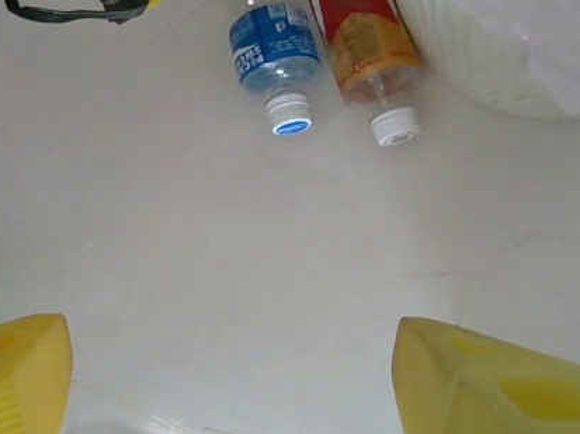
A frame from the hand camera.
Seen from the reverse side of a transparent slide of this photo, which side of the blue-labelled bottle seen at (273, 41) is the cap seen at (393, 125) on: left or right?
Left.

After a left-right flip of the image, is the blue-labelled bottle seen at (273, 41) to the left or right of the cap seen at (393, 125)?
Right.

